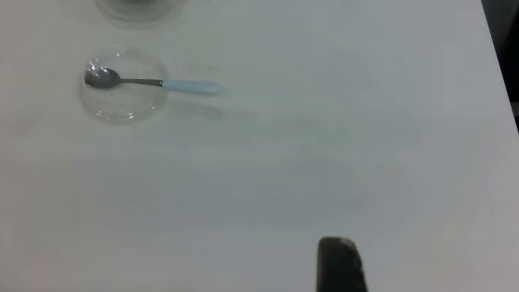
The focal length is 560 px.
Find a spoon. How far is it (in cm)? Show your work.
Position in the image: (101, 77)
Endpoints: (84, 75), (215, 93)
Size in the image = sqrt((215 - 84)^2 + (93 - 75)^2) = 132 px
Physical size: about 13.1 cm
Depth = focal length * physical size / size in the image = 560 * 13.1 / 132 = 55.6 cm
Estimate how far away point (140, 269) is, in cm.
47.0
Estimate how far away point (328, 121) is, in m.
0.550
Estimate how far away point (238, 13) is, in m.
0.621
